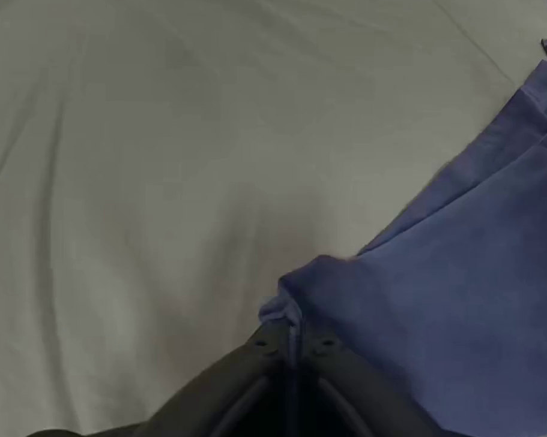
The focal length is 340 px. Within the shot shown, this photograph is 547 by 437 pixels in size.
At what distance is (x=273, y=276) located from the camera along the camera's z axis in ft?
0.46

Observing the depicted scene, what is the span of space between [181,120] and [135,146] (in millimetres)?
31

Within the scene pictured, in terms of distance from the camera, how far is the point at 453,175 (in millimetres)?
176

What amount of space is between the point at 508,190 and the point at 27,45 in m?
0.42

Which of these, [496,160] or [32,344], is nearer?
[32,344]

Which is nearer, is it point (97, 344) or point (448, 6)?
point (97, 344)

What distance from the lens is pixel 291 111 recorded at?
197 mm

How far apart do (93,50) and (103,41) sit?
1.5 cm

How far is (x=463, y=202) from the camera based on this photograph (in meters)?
0.17

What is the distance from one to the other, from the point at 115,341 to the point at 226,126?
126 millimetres

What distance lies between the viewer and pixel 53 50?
0.23 metres

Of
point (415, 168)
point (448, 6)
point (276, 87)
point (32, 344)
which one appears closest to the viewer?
point (32, 344)

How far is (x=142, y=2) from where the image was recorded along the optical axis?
285 mm

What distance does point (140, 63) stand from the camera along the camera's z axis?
8.71 inches

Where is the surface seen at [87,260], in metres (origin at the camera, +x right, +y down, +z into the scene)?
(-0.084, 0.020, 0.140)

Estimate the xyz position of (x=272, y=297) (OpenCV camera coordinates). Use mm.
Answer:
(0, 32, 136)

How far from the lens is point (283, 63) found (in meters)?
0.23

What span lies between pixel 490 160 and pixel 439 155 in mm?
39

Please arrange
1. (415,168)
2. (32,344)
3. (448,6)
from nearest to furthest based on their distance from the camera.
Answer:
(32,344)
(415,168)
(448,6)

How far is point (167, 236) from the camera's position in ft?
0.49

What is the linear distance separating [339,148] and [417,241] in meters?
0.07

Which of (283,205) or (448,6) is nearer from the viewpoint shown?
(283,205)

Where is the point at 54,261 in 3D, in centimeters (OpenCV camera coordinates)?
(-10.1, 2.2, 13.8)
